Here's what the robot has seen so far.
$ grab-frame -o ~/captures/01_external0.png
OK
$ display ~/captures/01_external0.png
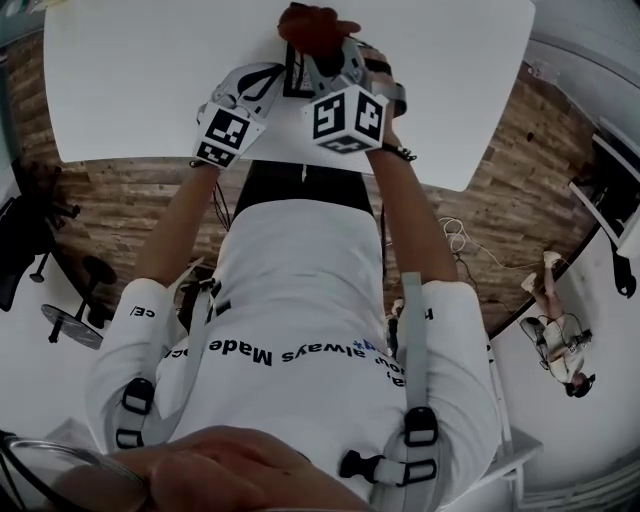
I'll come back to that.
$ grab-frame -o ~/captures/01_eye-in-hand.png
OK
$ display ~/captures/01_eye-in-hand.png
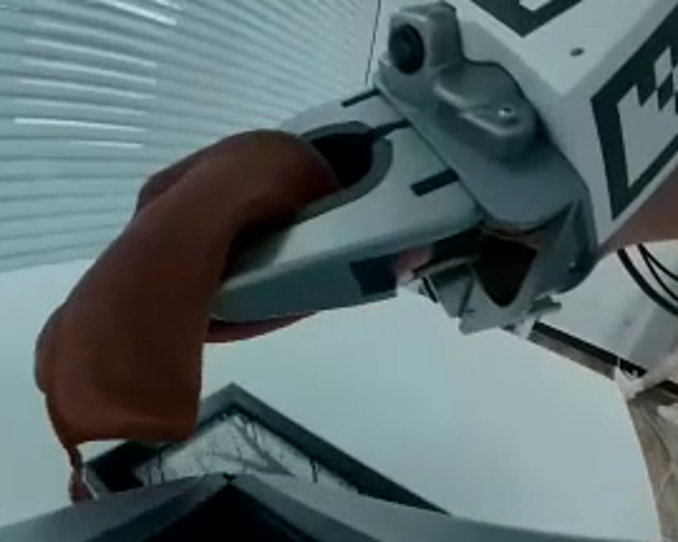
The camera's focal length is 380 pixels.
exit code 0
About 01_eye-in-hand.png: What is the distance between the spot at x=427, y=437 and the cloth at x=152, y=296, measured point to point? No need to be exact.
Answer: 23 cm
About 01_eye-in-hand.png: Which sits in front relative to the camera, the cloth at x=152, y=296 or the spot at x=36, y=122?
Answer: the cloth at x=152, y=296
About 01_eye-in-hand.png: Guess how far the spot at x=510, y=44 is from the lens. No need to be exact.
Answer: 12 cm
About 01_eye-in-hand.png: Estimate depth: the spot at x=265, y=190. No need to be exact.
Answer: 13 cm
